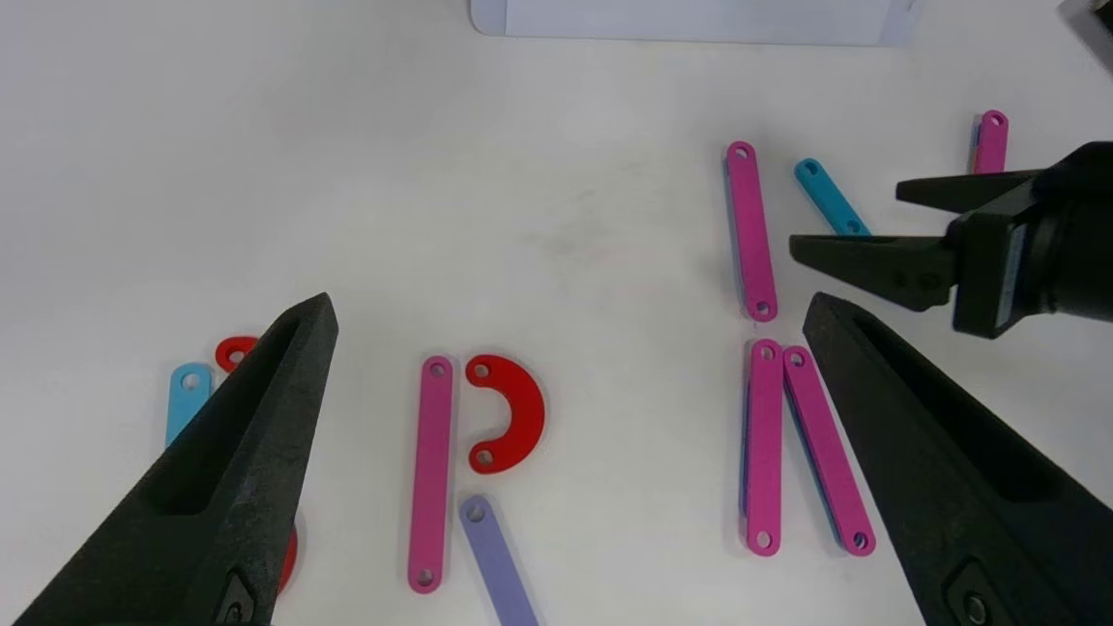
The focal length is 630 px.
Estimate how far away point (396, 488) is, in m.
0.345
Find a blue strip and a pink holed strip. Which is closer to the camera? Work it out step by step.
Blue strip: at (811, 176), depth ~ 44.4 cm
Pink holed strip: at (429, 512), depth ~ 33.9 cm
Depths: 33.9 < 44.4
Closer: pink holed strip
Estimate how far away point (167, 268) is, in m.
0.363
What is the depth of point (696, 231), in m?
0.423
